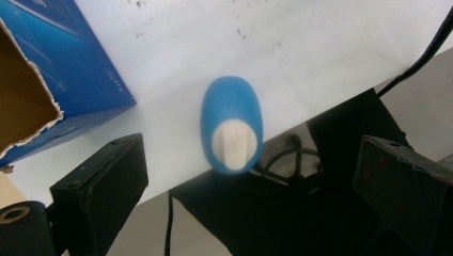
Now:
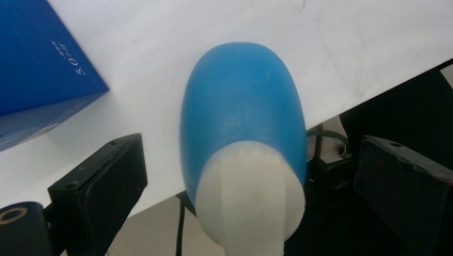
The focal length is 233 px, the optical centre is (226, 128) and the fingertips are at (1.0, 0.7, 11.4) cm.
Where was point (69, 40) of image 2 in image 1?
[113, 68]
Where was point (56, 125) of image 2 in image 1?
[95, 128]
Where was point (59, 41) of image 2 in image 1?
[109, 69]
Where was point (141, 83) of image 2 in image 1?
[160, 99]
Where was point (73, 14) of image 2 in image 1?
[115, 51]
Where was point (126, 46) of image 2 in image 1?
[150, 74]
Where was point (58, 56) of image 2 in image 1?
[108, 79]
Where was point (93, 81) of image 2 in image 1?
[127, 97]
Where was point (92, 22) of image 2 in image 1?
[128, 58]
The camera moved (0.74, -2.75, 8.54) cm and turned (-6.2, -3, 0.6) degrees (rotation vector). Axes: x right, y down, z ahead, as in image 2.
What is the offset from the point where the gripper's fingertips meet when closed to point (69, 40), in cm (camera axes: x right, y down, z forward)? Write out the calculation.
Match in image 1: (113, 68)
Lens distortion: small
Corrected for the turn = (113, 68) rotated by (6.2, 3, -0.6) degrees = (123, 43)
Parallax in x = 123 − 69 = 54 px
Pixels from centre = 123 − 226 = -103 px
Depth = (focal length × move right − pixels from centre × move ahead) / parallax = (233 × 0.74 − (-103) × 8.54) / 54 = (172.42 − (-879.62)) / 54 = 1052.04 / 54 = 19.5 cm
Right of the camera ≈ -13.3 cm
Down from the camera ≈ -7.5 cm
Offset = (right, down, depth) − fingertips = (-13.3, -7.5, 19.5) − (1.0, 0.7, 11.4) = (-14.3, -8.2, 8.1) cm
Is that point where the fingertips would close? no
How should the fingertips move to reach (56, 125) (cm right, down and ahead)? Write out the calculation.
Match in image 1: (95, 128)
Lens distortion: small
Corrected for the turn = (95, 128) rotated by (6.2, 3, -0.6) degrees = (110, 104)
Parallax in x = 110 − 56 = 54 px
Pixels from centre = 110 − 226 = -116 px
Depth = (focal length × move right − pixels from centre × move ahead) / parallax = (233 × 0.74 − (-116) × 8.54) / 54 = (172.42 − (-990.64)) / 54 = 1163.06 / 54 = 21.5 cm
Right of the camera ≈ -15.9 cm
Down from the camera ≈ -0.3 cm
Offset = (right, down, depth) − fingertips = (-15.9, -0.3, 21.5) − (1.0, 0.7, 11.4) = (-16.9, -1.0, 10.1) cm
Is that point where the fingertips would close? no
